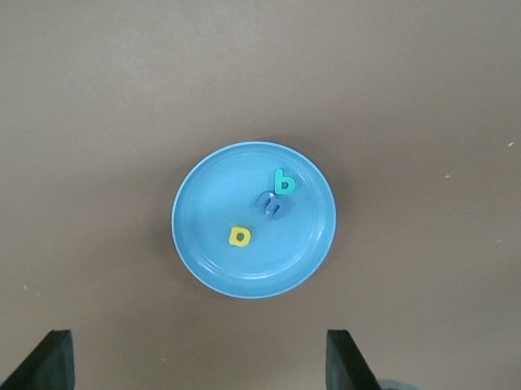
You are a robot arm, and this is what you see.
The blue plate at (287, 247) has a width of twenty centimetres.
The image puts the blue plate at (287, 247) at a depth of fifty-four centimetres.
